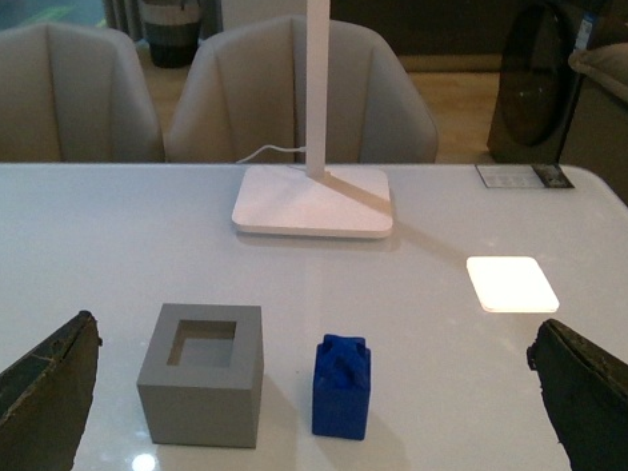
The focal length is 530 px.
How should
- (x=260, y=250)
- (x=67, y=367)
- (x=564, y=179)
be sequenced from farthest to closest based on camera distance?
(x=564, y=179) > (x=260, y=250) > (x=67, y=367)

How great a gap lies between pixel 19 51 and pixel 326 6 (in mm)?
632

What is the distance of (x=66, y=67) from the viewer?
0.94 meters

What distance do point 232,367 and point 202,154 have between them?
572 millimetres

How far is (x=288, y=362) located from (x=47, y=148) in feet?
2.38

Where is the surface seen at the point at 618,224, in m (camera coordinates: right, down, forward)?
(0.417, -0.015, 0.760)

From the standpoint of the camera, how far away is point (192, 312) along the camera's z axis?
46.4 cm

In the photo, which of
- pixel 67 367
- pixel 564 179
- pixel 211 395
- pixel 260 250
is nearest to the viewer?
pixel 67 367

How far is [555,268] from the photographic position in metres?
0.68

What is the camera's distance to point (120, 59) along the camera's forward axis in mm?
922

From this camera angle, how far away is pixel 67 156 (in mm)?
988

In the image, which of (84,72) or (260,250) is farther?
(84,72)

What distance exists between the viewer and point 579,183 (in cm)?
84.8

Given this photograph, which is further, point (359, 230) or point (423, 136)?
point (423, 136)

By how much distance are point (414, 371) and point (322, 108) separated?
346 mm

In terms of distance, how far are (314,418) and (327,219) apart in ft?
1.04

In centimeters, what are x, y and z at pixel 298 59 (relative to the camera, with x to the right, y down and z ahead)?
(-3.0, -32.3, 96.3)

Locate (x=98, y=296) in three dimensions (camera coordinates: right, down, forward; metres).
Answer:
(-0.249, 0.071, 0.598)

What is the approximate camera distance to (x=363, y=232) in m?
0.70

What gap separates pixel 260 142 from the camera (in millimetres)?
982

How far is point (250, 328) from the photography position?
0.44 meters

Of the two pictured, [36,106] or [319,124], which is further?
[36,106]
